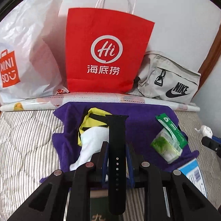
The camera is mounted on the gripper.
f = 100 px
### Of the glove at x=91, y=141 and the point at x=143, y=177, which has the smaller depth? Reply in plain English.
Comparing the glove at x=91, y=141 with the point at x=143, y=177, the nearer to the camera is the point at x=143, y=177.

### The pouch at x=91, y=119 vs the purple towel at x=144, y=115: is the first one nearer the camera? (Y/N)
Y

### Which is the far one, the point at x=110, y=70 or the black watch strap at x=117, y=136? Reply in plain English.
Of the point at x=110, y=70 and the black watch strap at x=117, y=136, the camera is farther from the point at x=110, y=70.

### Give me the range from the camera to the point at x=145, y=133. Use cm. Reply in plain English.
Seen from the camera, the point at x=145, y=133 lies at a depth of 27.8 cm.

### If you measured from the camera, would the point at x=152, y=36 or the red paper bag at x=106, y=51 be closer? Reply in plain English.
When the point at x=152, y=36 and the red paper bag at x=106, y=51 are compared by distance to the camera, the closer is the red paper bag at x=106, y=51.

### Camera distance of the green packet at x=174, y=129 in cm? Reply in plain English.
The camera is separated from the green packet at x=174, y=129 by 26.2 cm.

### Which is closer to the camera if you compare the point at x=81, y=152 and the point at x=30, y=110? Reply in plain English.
Checking the point at x=81, y=152 against the point at x=30, y=110, the one with less depth is the point at x=81, y=152.

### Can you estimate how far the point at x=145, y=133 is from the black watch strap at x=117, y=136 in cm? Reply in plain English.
The black watch strap at x=117, y=136 and the point at x=145, y=133 are 18.3 cm apart.

